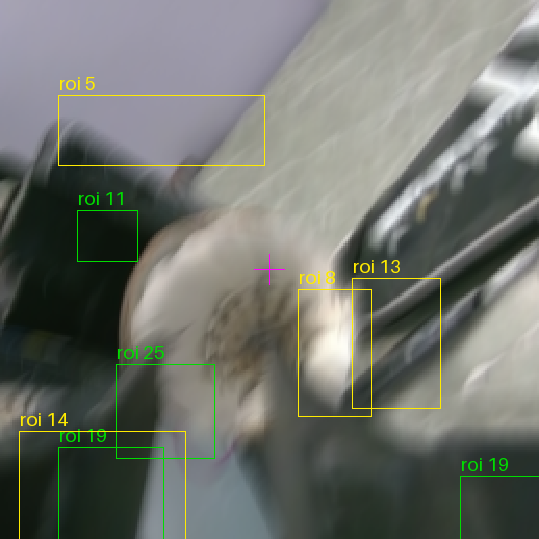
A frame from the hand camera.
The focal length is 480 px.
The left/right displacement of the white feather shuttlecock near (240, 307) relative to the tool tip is 8 millimetres to the right.
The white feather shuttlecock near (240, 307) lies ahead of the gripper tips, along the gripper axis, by 13 millimetres.
